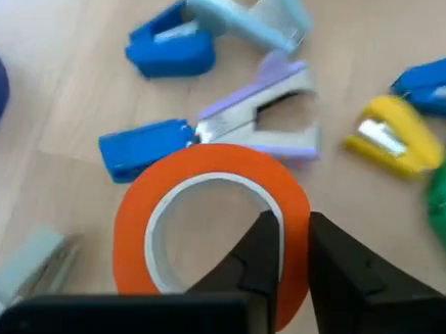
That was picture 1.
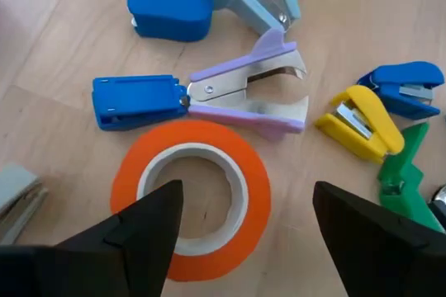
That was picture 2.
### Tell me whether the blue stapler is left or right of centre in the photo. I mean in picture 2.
left

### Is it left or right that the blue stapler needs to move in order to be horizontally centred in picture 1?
left

